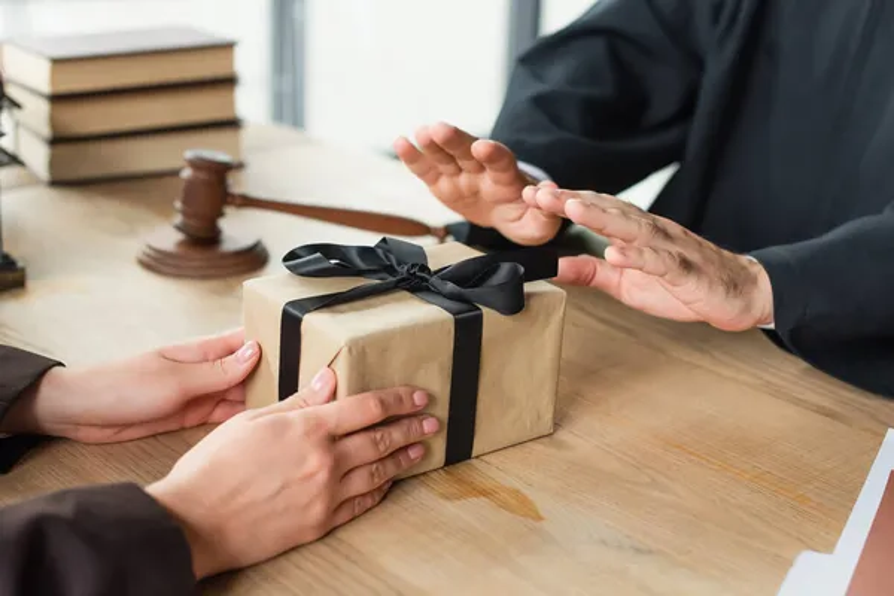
Order the gavel handle and pixel 675,265 by distance to the camera: which is closest?
[A] pixel 675,265 [B] the gavel handle
A
Calculate the distance from the kraft paper gift box at pixel 416,334 to the gavel handle at pixel 343,216.
[A] 0.09 m [B] 0.42 m [C] 0.20 m [D] 0.91 m
B
Looking at this photo, what's the depth of the kraft paper gift box at pixel 416,334?
[A] 2.46 m [B] 1.18 m
B
Please compute the straight-line distance between pixel 461,155 and the black ribbon bow at pixel 428,286.
[A] 0.13 m [B] 0.06 m [C] 0.03 m [D] 0.25 m
D
Camera-to-black ribbon bow range?
[A] 1.23 m [B] 2.62 m
A
How far away does pixel 569,441 sit from the point where this was shot?
[A] 4.77 m [B] 1.27 m [C] 2.46 m
B
Under 4 m from the camera, pixel 800,75?
[A] Yes [B] No
A
What's the depth of pixel 461,155 in this frame?
[A] 1.46 m [B] 10.21 m [C] 2.79 m [D] 5.33 m
A
